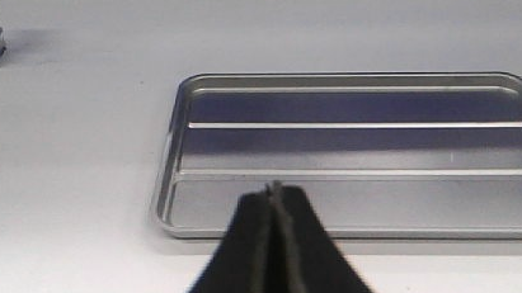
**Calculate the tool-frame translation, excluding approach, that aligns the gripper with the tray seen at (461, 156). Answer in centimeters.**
Right by 11.4 cm; down by 10.5 cm.

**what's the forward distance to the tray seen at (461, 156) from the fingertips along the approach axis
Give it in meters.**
0.221 m.

